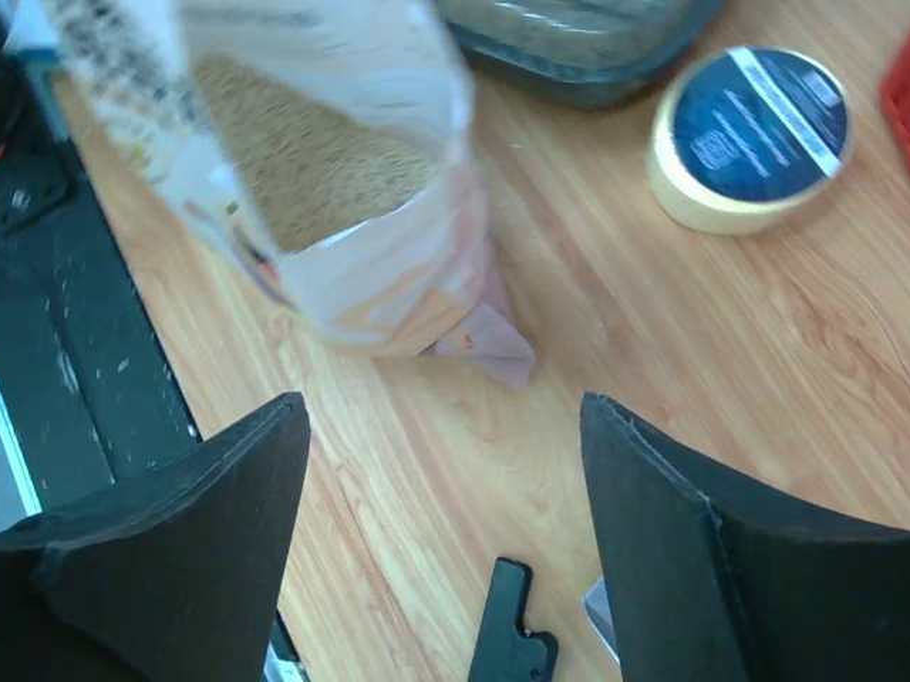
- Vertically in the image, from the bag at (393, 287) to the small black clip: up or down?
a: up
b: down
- b
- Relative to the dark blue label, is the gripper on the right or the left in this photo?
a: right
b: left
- b
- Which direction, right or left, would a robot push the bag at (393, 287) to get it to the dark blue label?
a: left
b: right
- b
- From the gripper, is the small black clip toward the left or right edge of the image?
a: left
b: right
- b
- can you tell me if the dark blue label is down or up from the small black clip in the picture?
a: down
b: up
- b
